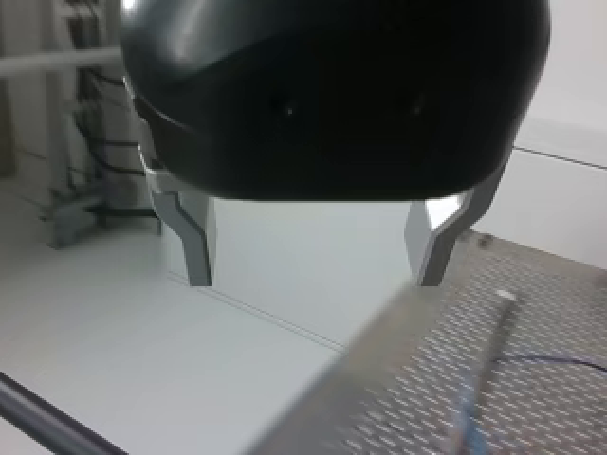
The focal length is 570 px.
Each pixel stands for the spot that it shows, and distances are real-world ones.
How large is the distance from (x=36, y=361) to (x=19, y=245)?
682 mm

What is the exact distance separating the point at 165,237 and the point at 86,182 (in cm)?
45.5

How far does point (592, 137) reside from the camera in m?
1.171

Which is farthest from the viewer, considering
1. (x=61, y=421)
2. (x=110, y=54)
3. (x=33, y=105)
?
(x=33, y=105)

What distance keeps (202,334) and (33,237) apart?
86.5cm

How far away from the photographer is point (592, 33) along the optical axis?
1113mm

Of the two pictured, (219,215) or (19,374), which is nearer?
(19,374)

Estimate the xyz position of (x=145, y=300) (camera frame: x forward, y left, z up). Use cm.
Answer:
(179.6, 50.2, -23.1)

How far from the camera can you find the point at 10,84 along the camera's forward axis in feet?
7.404

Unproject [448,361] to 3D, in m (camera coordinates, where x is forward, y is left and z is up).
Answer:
(0.566, -0.141, -0.130)

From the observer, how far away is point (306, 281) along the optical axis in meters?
1.633

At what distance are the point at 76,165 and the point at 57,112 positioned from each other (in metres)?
0.225

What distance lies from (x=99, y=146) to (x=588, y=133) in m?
1.561

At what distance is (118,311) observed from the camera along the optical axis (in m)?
1.726

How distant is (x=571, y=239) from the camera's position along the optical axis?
1.266 metres

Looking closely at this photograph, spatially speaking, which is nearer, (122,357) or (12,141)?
(122,357)

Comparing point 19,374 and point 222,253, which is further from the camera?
point 222,253

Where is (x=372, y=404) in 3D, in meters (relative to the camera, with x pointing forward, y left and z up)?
(0.493, -0.059, -0.152)

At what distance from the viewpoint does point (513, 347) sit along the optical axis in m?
0.601

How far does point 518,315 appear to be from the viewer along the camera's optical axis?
0.662 meters

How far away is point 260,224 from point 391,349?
3.627ft

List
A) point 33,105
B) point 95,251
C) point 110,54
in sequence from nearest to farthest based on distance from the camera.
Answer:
point 110,54 → point 95,251 → point 33,105

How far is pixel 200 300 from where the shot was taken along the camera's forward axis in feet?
6.006
